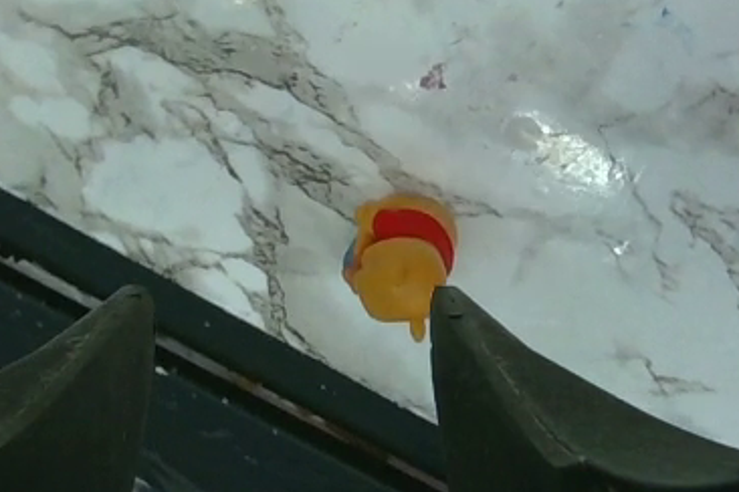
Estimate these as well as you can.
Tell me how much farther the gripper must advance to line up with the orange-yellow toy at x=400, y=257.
0.045m

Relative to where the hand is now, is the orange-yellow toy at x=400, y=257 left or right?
right

